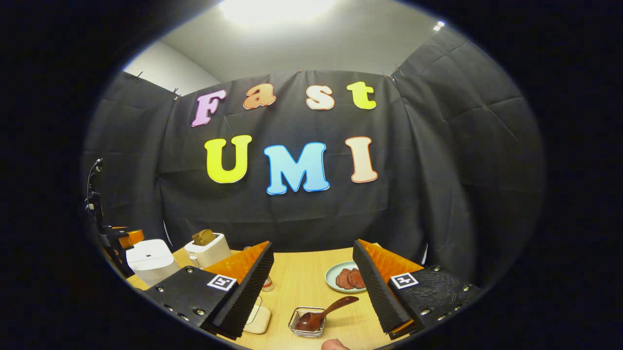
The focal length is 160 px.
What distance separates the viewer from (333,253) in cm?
65.8

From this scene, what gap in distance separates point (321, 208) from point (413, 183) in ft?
1.78

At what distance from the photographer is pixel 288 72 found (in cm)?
93.5

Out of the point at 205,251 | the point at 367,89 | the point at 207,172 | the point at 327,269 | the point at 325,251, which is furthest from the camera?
the point at 367,89

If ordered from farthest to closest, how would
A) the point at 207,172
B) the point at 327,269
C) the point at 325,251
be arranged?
the point at 207,172, the point at 325,251, the point at 327,269

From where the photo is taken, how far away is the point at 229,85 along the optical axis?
86.2 centimetres

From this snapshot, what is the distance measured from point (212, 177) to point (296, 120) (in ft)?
2.12

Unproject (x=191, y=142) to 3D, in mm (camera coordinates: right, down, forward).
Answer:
(-805, -263, 797)

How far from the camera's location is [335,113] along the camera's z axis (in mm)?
886

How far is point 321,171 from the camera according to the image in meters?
0.84

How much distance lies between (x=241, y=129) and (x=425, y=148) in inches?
42.75

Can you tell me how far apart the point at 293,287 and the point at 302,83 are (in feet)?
4.25

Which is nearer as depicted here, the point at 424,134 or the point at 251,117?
the point at 424,134

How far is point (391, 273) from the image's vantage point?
7.5 centimetres

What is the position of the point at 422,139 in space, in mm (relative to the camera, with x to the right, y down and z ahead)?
(630, -241, 703)

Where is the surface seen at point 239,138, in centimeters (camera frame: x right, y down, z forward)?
(-43.9, -26.4, 85.3)

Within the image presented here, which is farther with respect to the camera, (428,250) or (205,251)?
(428,250)

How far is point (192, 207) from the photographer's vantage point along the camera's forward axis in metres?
0.78

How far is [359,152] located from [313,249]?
2.226ft

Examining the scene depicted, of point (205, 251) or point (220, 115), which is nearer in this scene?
point (205, 251)

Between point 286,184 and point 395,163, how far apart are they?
0.65 meters

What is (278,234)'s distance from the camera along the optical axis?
2.658ft

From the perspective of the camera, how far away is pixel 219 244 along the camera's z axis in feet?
1.79
